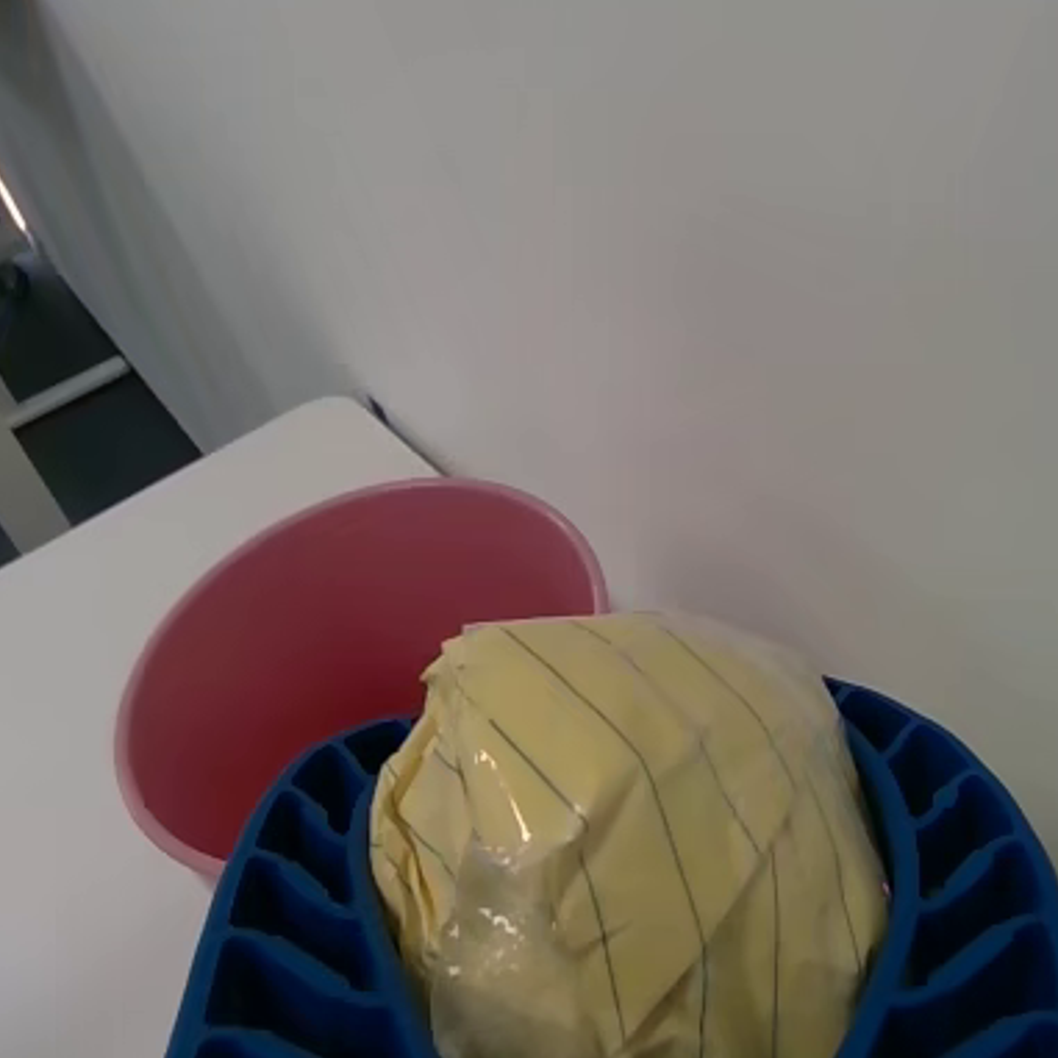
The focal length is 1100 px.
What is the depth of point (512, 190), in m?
0.52
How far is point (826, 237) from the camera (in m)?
0.36
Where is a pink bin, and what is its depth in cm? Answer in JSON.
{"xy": [301, 673], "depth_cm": 44.7}
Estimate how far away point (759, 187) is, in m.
0.37
